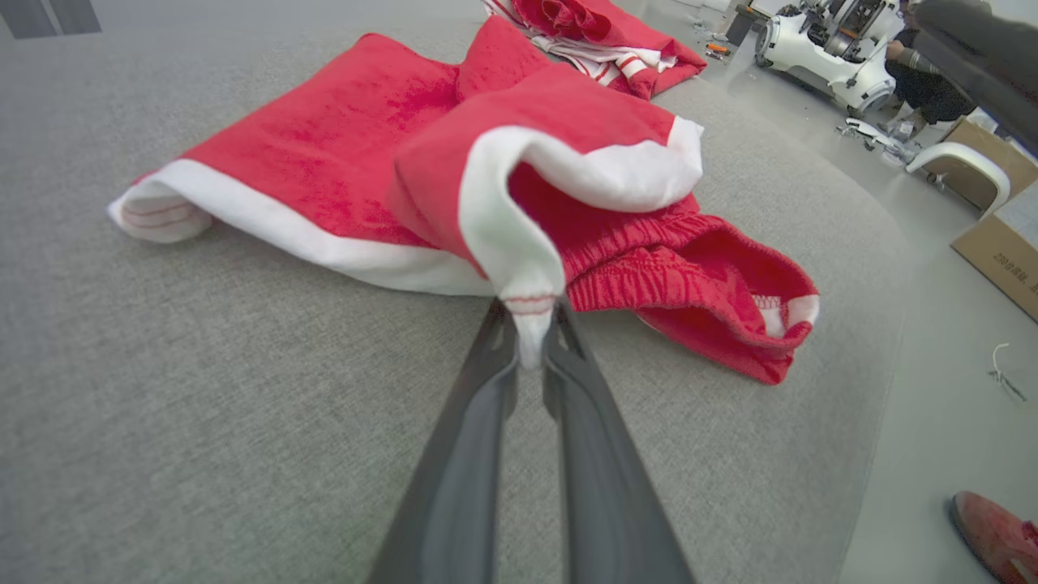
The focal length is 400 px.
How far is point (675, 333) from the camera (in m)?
0.17
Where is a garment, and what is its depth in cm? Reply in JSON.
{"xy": [373, 187], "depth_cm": 15.1}
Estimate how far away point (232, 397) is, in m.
0.11
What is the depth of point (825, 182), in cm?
38.4
